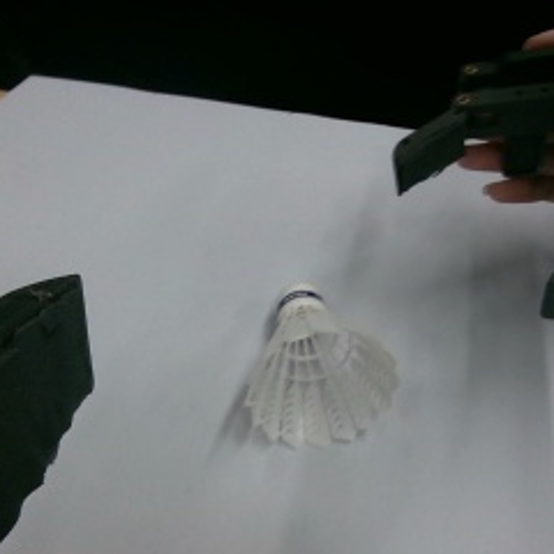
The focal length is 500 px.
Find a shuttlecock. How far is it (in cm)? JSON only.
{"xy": [322, 375], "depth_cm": 24.7}
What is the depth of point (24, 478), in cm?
7.1
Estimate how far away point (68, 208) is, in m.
0.33
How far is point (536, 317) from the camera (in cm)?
27.9
